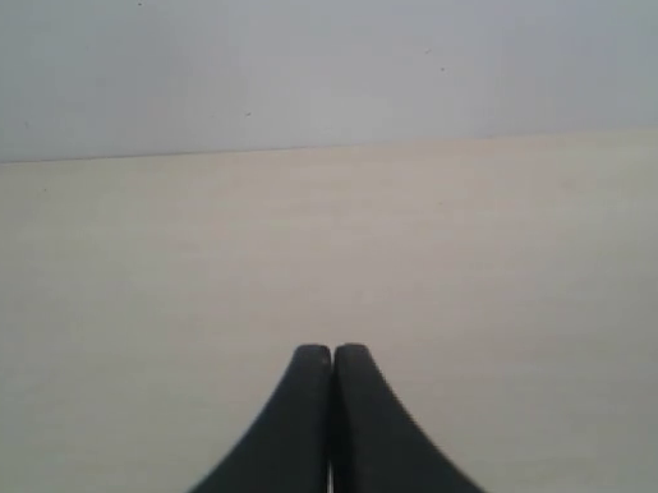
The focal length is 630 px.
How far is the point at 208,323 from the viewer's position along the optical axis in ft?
1.490

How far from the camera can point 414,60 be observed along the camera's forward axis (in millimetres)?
635

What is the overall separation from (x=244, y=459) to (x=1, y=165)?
28.68 inches

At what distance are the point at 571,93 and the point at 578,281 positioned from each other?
0.272 metres

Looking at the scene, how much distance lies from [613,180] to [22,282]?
526 millimetres

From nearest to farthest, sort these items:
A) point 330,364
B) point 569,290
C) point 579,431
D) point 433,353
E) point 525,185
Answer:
point 330,364, point 579,431, point 433,353, point 569,290, point 525,185

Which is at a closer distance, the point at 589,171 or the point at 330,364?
the point at 330,364

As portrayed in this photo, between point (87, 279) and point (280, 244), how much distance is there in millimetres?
157

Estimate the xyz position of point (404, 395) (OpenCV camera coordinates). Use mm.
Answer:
(45, 90, 386)

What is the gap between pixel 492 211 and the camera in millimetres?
558

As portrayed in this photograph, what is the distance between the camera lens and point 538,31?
616 millimetres

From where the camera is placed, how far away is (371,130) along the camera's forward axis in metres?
0.681

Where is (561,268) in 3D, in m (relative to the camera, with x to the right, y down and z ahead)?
(0.176, 0.017, 0.482)

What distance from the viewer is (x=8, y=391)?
412mm

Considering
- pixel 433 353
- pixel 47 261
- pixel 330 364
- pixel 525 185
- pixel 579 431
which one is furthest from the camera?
pixel 525 185

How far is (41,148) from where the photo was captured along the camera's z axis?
2.292 feet

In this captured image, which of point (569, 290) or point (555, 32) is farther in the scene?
point (555, 32)

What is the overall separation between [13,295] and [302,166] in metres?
0.297

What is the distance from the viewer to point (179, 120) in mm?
677

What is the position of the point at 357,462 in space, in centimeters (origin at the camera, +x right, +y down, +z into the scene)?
(0.3, 2.7, 8.0)

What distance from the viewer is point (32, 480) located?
0.353 meters

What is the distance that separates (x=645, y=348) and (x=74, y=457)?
1.154 feet

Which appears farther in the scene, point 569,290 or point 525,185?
point 525,185
